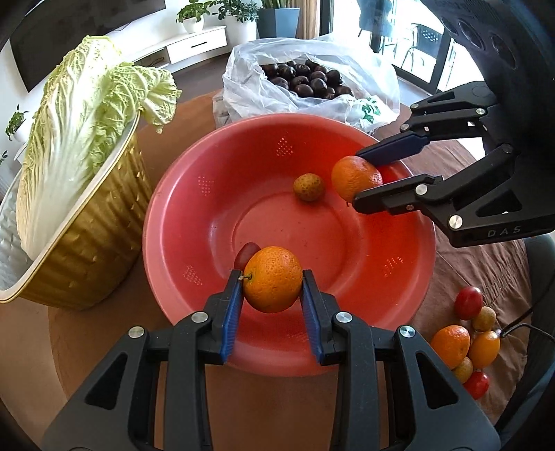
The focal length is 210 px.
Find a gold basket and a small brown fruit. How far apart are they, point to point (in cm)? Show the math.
Gold basket: pixel (91, 252), depth: about 11.2 cm
Small brown fruit: pixel (309, 187), depth: about 18.0 cm
Gap in the image plane: about 16.9 cm
Depth gap = 18.0 - 11.2 = 6.8 cm
Distance = sqrt(gap in the image plane^2 + depth gap^2) = sqrt(16.9^2 + 6.8^2) = 18.2 cm
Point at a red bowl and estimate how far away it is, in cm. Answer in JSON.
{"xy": [226, 194], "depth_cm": 18.4}
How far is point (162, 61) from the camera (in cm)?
126.3
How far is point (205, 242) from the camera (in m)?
0.16
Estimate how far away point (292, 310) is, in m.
0.14
